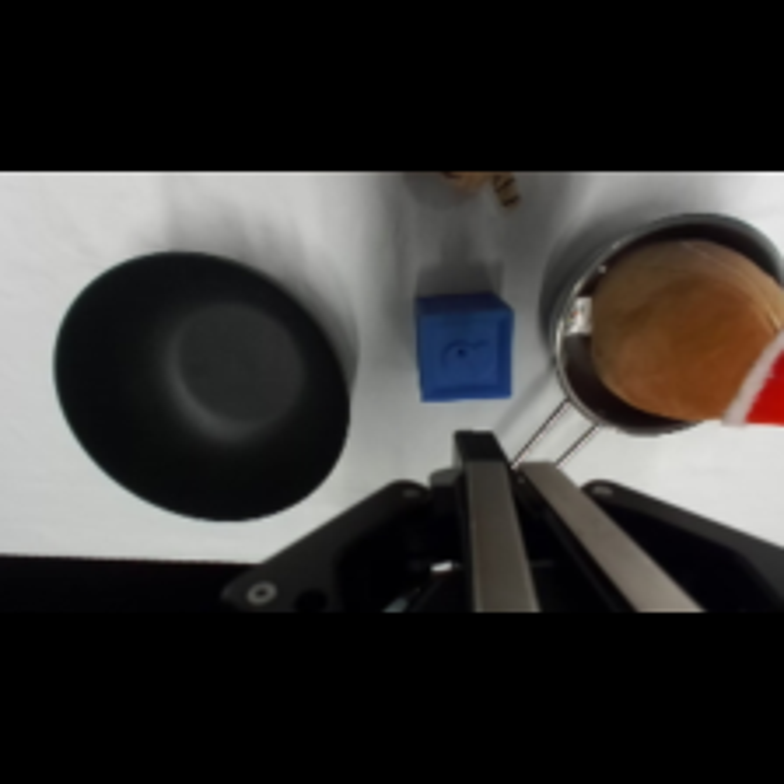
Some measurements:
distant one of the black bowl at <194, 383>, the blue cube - The black bowl.
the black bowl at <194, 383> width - 174 mm.
